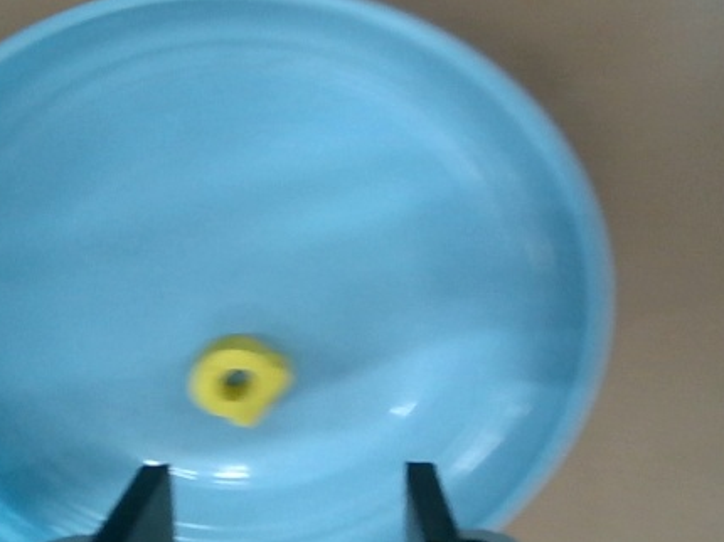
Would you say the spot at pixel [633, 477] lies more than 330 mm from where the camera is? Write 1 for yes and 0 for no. 0
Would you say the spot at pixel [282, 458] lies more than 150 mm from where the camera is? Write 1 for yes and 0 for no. 1
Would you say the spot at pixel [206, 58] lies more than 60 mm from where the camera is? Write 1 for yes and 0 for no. 1
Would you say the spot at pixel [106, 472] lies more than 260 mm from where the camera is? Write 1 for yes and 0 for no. 0
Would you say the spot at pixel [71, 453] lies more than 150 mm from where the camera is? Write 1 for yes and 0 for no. 1
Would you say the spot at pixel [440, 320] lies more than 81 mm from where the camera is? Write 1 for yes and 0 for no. 1
